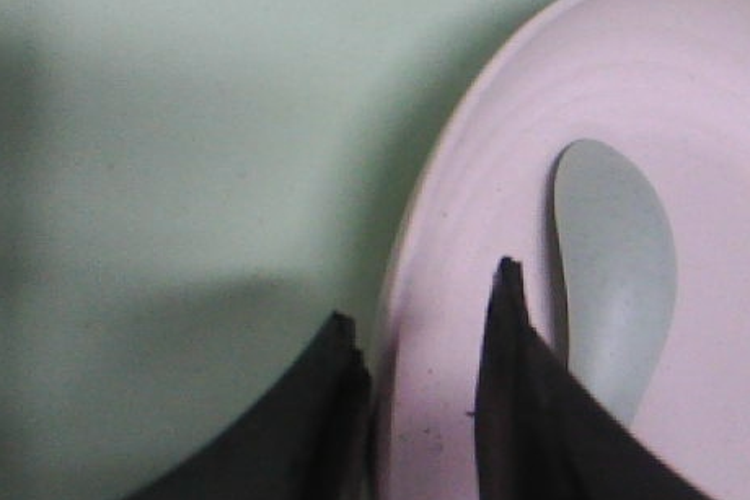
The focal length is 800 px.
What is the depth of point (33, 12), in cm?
13.7
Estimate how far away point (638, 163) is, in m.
0.215
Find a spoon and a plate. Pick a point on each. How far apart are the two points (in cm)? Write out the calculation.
Spoon: pixel (612, 223), depth ≈ 18.4 cm
Plate: pixel (674, 65), depth ≈ 22.3 cm
Gap in the image plane ≈ 5.0 cm
Depth gap = 22.3 - 18.4 = 3.9 cm
Total distance = √(gap in the image plane² + depth gap²) = √(5.0² + 3.9²) = 6.3 cm
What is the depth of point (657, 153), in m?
0.221
